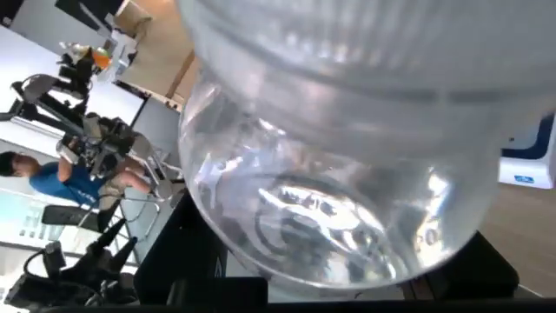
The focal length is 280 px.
true distance the point at (531,237) to the point at (546,196):
0.055 m.
depth to the point at (521,250):
0.334 m.
viewer distance to the point at (546,196):
0.341 m.
